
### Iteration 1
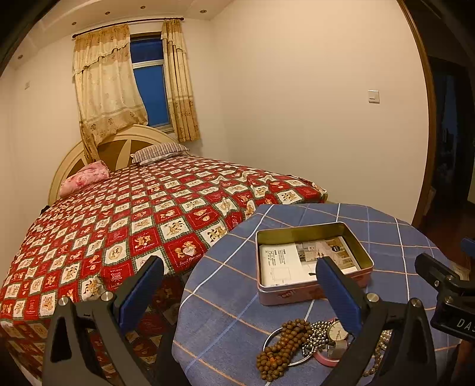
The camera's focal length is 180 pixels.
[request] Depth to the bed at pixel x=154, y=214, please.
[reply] 57.0 cm

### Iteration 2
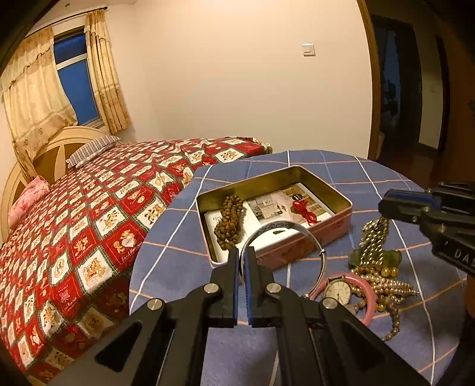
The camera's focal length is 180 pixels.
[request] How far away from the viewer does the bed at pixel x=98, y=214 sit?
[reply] 37.5 cm
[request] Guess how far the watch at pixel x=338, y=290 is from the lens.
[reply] 14.7 cm
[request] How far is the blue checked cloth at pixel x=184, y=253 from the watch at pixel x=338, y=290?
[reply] 20.7 cm

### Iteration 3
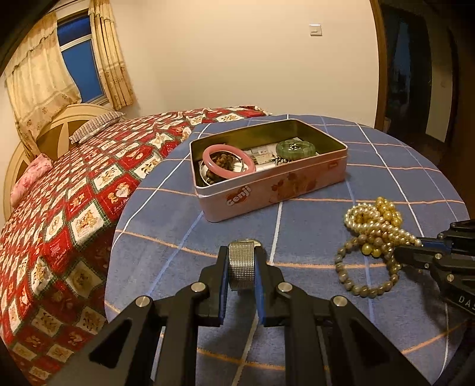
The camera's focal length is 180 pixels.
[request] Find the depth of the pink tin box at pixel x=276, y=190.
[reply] 19.9 cm
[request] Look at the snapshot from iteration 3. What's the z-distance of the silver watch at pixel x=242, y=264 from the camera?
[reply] 10.8 cm
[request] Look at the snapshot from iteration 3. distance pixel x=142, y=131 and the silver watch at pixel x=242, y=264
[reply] 77.1 cm
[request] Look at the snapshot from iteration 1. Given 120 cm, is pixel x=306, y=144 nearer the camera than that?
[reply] no
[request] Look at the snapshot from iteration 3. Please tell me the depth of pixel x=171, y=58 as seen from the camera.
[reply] 148.3 cm
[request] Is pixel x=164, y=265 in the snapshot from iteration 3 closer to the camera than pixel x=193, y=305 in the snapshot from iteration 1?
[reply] yes
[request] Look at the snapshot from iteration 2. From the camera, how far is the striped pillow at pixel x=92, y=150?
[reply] 127.9 cm
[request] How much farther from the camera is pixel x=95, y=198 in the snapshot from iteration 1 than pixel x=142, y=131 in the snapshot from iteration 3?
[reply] 27.5 cm
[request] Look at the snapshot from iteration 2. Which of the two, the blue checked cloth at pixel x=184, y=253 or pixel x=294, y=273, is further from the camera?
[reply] the blue checked cloth at pixel x=184, y=253
